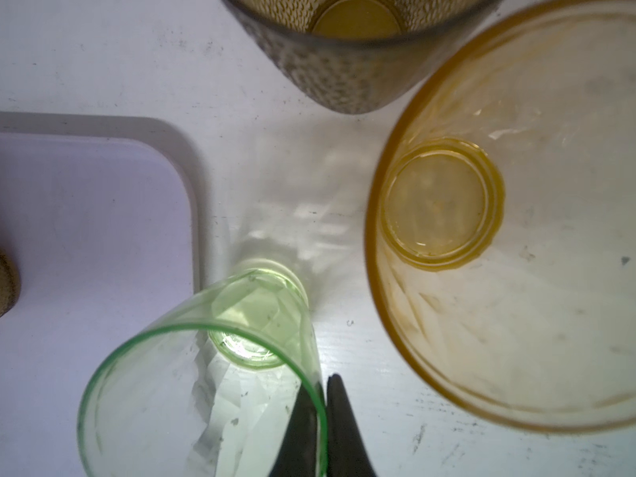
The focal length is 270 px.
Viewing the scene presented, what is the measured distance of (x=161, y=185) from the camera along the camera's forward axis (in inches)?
5.88

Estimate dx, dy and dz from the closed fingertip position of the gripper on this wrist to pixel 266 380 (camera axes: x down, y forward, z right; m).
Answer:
(0.022, 0.049, -0.028)

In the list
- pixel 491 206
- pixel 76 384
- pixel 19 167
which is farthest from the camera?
pixel 76 384

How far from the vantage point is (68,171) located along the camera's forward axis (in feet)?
0.50

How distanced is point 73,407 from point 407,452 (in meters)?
0.22

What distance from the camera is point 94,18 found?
0.14 m

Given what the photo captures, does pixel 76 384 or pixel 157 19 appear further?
pixel 76 384

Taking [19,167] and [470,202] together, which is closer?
[470,202]

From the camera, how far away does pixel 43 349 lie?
0.582 feet

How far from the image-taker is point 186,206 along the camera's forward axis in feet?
0.48

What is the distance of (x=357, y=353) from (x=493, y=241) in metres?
0.10

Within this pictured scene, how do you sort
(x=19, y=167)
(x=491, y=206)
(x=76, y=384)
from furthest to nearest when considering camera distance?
(x=76, y=384), (x=19, y=167), (x=491, y=206)

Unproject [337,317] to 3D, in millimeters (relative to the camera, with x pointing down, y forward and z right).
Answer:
(43, 157, 11)

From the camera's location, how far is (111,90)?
0.478 feet

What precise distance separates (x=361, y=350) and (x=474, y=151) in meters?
0.12

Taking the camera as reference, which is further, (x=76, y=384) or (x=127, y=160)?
(x=76, y=384)

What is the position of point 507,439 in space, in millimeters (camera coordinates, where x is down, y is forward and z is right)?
(112, 159, 112)

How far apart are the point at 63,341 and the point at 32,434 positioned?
76mm

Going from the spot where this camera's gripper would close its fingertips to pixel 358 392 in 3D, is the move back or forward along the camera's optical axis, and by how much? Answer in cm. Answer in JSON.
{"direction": "forward", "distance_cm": 6.9}

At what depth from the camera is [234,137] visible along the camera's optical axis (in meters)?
0.14

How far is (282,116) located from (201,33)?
0.184 feet

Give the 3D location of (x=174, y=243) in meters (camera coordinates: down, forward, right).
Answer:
(0.002, 0.155, -0.082)

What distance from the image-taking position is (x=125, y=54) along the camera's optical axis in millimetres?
142

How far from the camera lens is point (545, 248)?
138 mm

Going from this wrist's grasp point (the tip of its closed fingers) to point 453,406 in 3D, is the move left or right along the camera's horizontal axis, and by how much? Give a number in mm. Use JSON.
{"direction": "right", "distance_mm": 80}

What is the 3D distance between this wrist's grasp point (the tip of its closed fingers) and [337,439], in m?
0.03

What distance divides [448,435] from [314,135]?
18.3 cm
